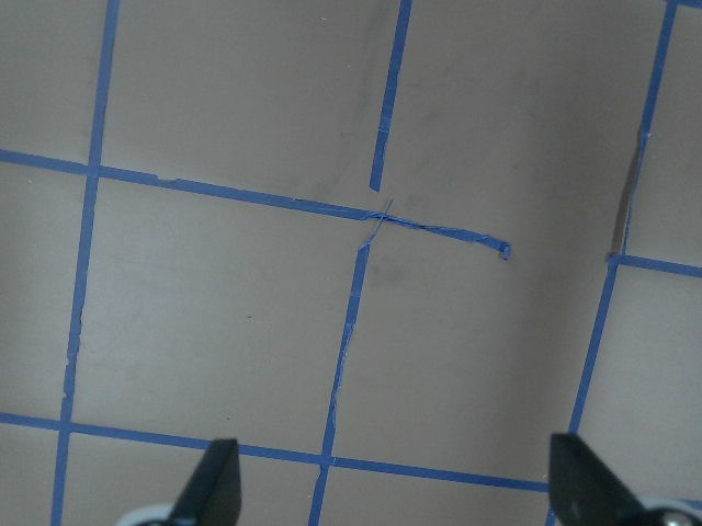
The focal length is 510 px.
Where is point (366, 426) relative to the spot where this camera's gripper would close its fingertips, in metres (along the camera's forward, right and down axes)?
(0.329, 0.002, 0.098)

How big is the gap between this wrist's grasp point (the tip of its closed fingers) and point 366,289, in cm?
31.2

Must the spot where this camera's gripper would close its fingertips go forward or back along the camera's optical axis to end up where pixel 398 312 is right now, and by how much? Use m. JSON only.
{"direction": "forward", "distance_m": 0.315}

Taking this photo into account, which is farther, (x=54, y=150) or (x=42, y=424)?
(x=42, y=424)

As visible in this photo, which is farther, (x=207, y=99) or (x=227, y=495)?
(x=207, y=99)

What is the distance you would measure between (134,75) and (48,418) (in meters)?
0.320

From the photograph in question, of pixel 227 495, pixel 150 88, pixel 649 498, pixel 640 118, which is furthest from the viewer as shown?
pixel 649 498

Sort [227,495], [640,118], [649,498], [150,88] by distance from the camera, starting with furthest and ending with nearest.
[649,498]
[640,118]
[150,88]
[227,495]

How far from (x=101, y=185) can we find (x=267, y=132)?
15.1 centimetres

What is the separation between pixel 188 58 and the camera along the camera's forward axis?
432mm

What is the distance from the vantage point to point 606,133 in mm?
464

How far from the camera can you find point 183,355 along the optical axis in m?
0.468

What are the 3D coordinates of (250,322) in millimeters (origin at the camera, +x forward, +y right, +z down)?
(468, -93, 53)

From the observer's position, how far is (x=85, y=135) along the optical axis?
43.6 centimetres

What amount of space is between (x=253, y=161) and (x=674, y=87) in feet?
1.269

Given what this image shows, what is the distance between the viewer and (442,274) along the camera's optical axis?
473 mm

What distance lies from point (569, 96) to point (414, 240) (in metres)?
0.190

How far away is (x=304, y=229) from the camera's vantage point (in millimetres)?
459

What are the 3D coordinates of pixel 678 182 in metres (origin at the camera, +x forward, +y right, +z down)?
(0.475, 0.305, -0.077)

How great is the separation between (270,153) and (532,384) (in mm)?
330

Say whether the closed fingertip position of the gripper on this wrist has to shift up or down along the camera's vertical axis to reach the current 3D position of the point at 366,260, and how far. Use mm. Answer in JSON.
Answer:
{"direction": "up", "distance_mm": 62}

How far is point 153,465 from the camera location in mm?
482

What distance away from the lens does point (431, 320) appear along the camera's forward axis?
0.479 m

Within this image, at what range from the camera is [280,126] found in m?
0.445

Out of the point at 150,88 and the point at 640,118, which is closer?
the point at 150,88

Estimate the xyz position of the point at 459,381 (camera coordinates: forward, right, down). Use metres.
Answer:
(0.489, 0.102, 0.113)

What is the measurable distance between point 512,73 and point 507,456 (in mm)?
363
